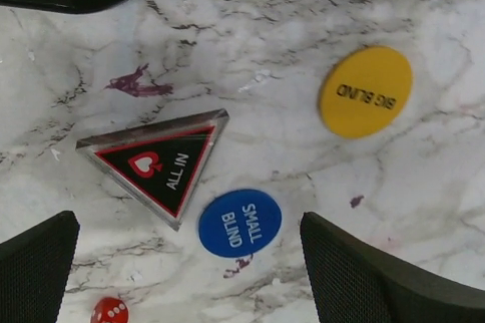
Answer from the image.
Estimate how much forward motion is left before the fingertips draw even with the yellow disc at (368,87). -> The yellow disc at (368,87): 7.2 cm.
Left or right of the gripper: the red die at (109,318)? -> Left!
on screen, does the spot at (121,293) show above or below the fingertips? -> The spot at (121,293) appears below the fingertips in the picture.
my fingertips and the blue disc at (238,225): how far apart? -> About 8.1 cm.
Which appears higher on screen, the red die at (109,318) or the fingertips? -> The fingertips are higher in the picture.
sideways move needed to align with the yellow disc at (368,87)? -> 8.6 cm to the right, more or less.
